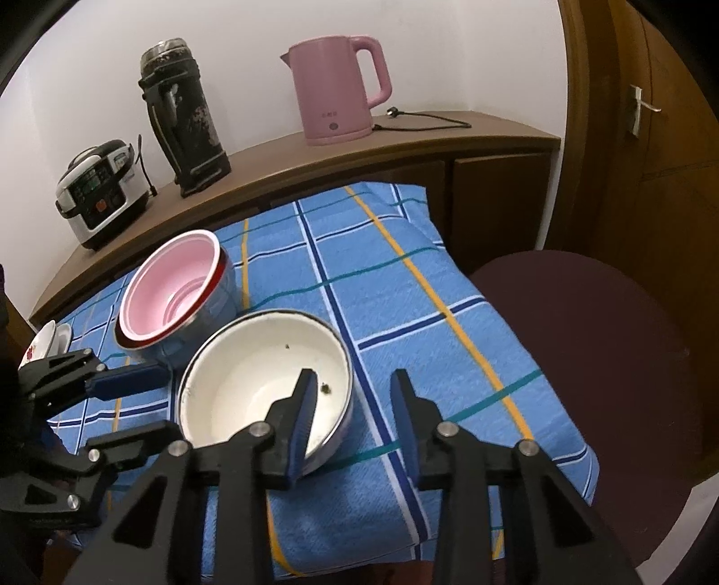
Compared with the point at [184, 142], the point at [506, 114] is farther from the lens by 21.8 cm.
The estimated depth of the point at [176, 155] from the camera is 36.1 cm.
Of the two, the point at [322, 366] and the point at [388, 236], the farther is the point at [388, 236].
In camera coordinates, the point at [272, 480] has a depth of 6.4 cm.
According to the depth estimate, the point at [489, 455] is 6.7 cm from the camera.
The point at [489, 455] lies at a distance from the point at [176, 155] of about 55.7 cm.
